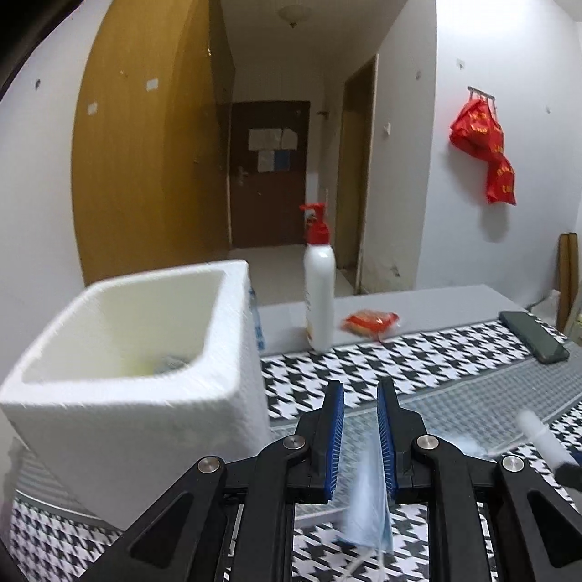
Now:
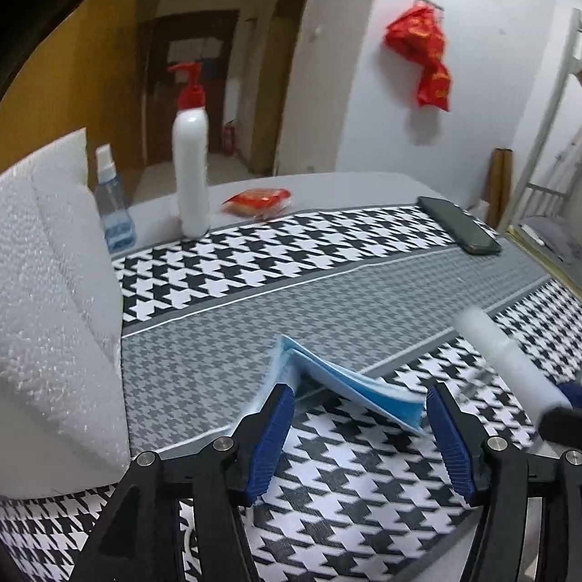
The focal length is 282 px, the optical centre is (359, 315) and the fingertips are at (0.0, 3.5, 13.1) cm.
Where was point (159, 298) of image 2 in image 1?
[299, 401]
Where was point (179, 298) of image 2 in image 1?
[318, 404]
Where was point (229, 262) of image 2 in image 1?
[356, 378]
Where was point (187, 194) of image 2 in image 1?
[318, 318]
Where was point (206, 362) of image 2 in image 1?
[348, 456]
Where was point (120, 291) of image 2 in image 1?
[264, 391]
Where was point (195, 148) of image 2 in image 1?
[327, 281]
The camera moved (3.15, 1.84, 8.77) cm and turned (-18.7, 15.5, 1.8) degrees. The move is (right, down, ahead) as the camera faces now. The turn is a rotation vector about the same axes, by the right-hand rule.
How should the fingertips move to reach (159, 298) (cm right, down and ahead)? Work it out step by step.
Match in image 1: (299, 401)
Lens distortion: too large to triangulate
Depth ~ 20.6 cm
Right of the camera ~ -18.0 cm
Down from the camera ~ -1.6 cm
From the fingertips = (right, down, depth) - fingertips = (-18.0, -1.6, 20.6) - (0.0, 3.5, 13.1) = (-18.0, -5.1, 7.5) cm
If I closed now, would that point be between the fingertips? no
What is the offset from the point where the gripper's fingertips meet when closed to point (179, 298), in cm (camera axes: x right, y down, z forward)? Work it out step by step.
Match in image 1: (318, 404)
Lens distortion: too large to triangulate
Depth ~ 21.1 cm
Right of the camera ~ -15.8 cm
Down from the camera ~ -1.5 cm
From the fingertips = (right, down, depth) - fingertips = (-15.8, -1.5, 21.1) - (0.0, 3.5, 13.1) = (-15.8, -5.0, 8.0) cm
If I closed now, would that point be between the fingertips? no
